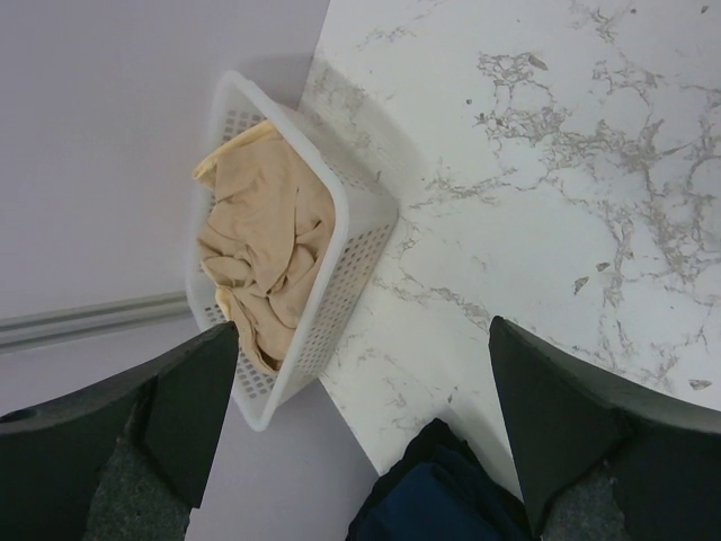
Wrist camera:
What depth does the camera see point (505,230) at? Approximately 35.6 centimetres.
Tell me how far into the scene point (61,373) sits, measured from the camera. Maybe 52.7 centimetres.
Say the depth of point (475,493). Somewhere near 34.9 centimetres.
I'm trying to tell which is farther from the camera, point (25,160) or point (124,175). Point (124,175) lies farther out.
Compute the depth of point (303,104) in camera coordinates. I'd say 54.4 centimetres.
